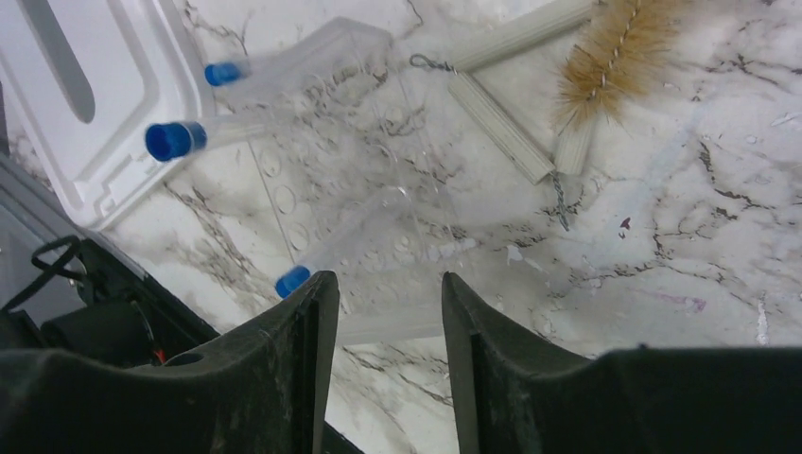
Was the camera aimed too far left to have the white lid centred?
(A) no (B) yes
(A)
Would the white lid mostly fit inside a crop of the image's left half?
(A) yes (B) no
(A)
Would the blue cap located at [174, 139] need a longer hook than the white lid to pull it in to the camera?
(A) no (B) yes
(A)
